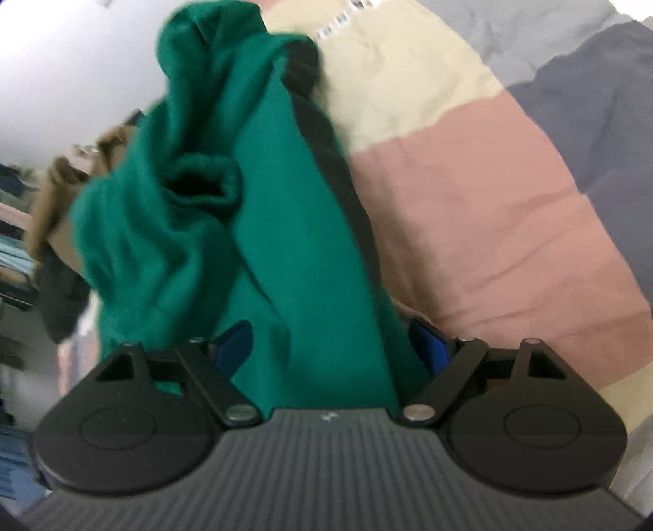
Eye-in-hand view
Estimate the distance from the camera to pixel (397, 421). (Unit: inches)
2 in, roughly.

How far would I have to move to get from pixel (481, 104) to pixel (414, 302) in a straight line (inches)?
About 5 in.

Checking: how far is pixel (414, 302) from my camera right now (inches)?
6 in.

Which has more distance from the camera: pixel (153, 99) or pixel (458, 109)?
Pixel (153, 99), it's more distant.

quick q: pixel (388, 236) under 20 in from the cam? True or false?
true

